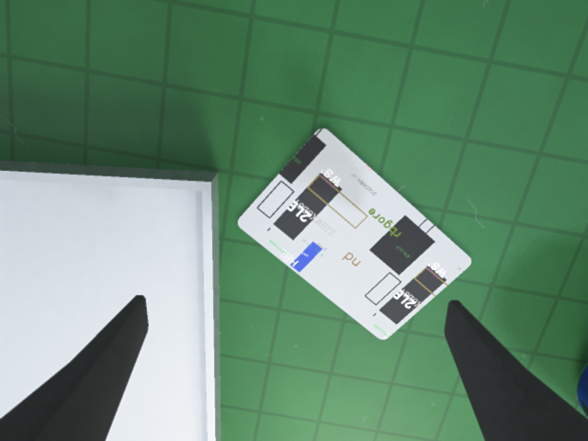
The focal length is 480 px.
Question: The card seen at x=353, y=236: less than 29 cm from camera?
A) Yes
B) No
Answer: A)

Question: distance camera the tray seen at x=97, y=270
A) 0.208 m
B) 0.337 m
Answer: A)

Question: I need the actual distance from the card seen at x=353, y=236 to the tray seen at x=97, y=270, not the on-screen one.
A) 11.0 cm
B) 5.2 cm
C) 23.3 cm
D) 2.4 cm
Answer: A)

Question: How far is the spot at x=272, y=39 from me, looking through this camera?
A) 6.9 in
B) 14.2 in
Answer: A)

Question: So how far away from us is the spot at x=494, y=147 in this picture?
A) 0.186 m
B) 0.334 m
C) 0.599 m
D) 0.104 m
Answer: A)

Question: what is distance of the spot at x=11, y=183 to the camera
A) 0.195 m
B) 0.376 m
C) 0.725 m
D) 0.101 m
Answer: A)

